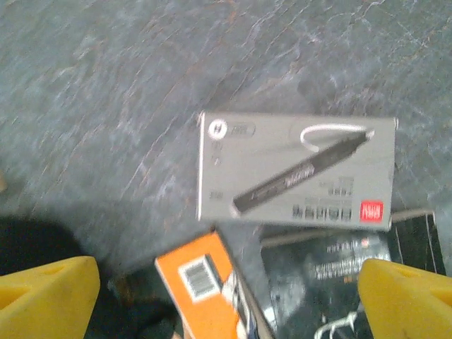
### Is the grey pen box near 296,169 positioned less than 300 millimetres from the arm's fingertips?
[A] Yes
[B] No
[A] Yes

